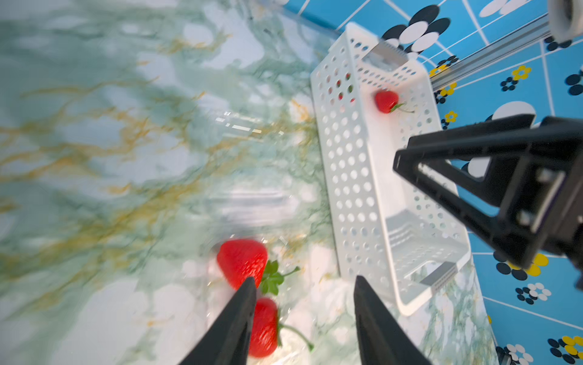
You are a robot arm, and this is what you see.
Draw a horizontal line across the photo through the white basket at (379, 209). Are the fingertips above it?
No.
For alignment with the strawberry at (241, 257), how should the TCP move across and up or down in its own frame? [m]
To center the strawberry at (241, 257) on the tool axis, the gripper moves 0.051 meters left and 0.052 meters down.
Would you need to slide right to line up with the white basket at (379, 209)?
yes
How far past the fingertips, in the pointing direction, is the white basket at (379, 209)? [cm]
In the pointing direction, the distance still to close between the jaws and the white basket at (379, 209) is 10.0 centimeters.
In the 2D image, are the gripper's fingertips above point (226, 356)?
Yes.
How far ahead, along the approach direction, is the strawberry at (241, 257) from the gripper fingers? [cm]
Along where the gripper points, the separation between its tips and the strawberry at (241, 257) is 6.3 centimeters.
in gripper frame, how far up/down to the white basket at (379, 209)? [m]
In the tool frame, the vertical correction needed to align with the white basket at (379, 209) is 0.033 meters down.
